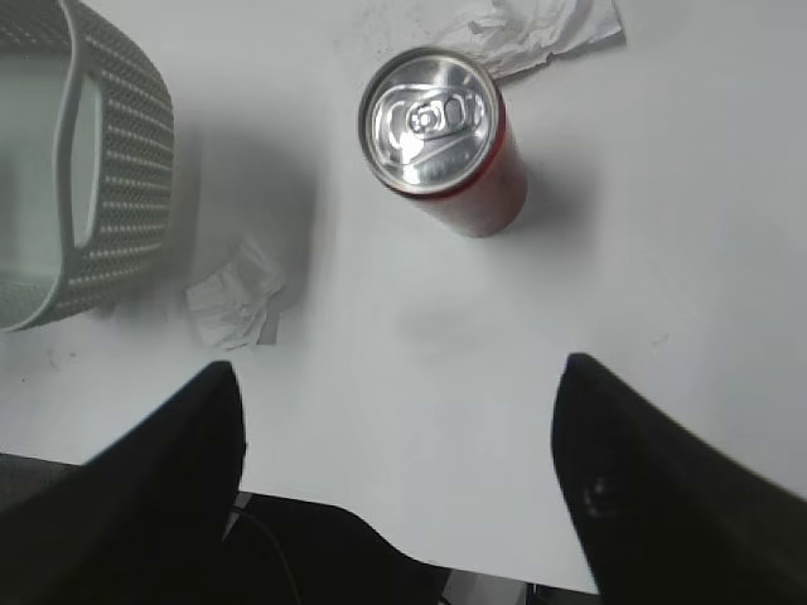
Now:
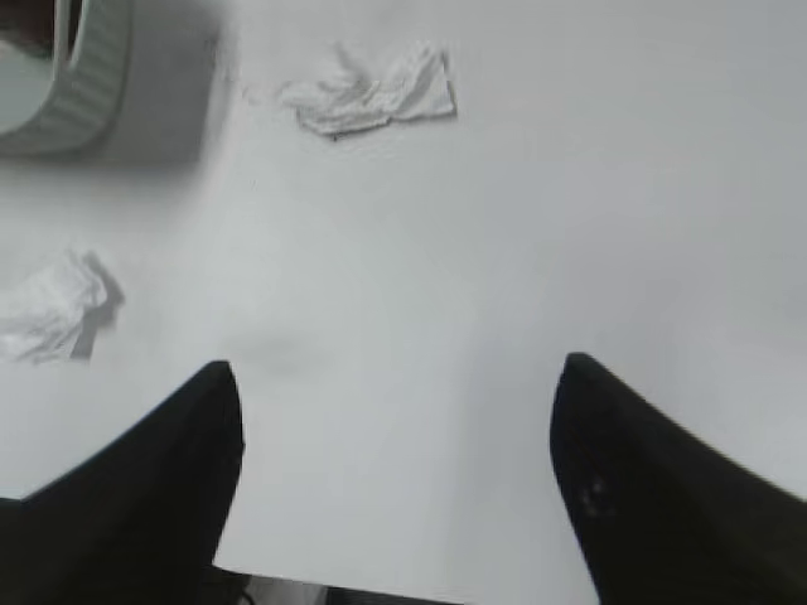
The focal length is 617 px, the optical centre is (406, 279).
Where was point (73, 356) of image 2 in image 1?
[260, 342]
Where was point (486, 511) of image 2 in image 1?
hidden
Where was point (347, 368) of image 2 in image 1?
[528, 336]
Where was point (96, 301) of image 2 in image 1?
[275, 287]
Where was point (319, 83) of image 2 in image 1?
[470, 24]
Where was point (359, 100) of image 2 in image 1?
[515, 40]
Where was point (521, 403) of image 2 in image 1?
[744, 363]
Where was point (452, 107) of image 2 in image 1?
[619, 29]
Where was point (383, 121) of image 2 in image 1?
[543, 60]
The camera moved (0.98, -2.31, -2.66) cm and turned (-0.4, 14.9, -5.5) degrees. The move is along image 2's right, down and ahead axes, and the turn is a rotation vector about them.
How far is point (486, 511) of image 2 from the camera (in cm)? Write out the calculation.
Same point in image 1: hidden, so can't triangulate
Depth ≈ 38.1 cm
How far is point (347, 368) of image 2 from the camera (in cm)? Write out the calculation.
Same point in image 1: (528, 336)
Lens distortion: small
Corrected for the turn = (528, 336) rotated by (0.4, -14.9, 5.5) degrees = (360, 334)
Disparity in y = 334 - 368 = -34 px
Pixels from centre = 334 - 279 = 55 px
Depth = (focal length × move down - pixels from centre × move ahead) / disparity = (617 × (-2.31) - 55 × (-2.66)) / (-34) = (-1425.27 - (-146.3)) / (-34) = -1278.97 / (-34) = 37.6 cm
